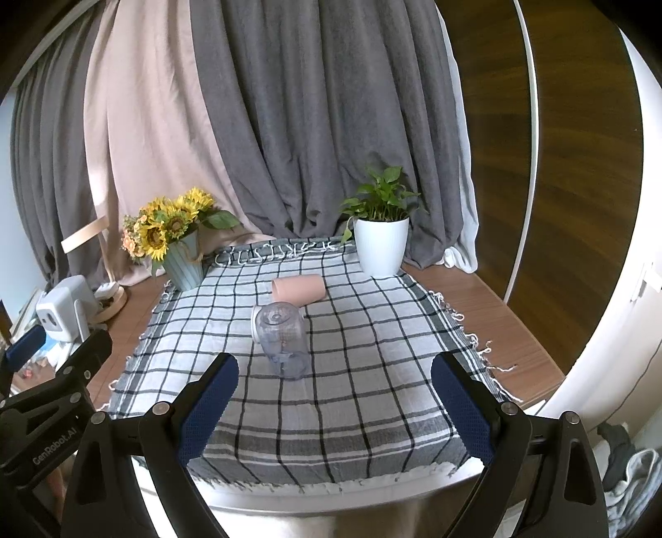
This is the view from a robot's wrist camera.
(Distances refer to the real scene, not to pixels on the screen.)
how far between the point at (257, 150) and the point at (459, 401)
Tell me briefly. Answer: About 27.8 inches apart.
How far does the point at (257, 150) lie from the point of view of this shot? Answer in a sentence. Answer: The depth is 23.6 inches.
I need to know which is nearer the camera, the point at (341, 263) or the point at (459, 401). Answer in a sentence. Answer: That's the point at (459, 401).
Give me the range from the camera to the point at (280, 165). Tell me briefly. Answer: Looks like 25.5 inches.
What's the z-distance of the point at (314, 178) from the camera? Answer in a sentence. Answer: I'd estimate 25.3 inches.
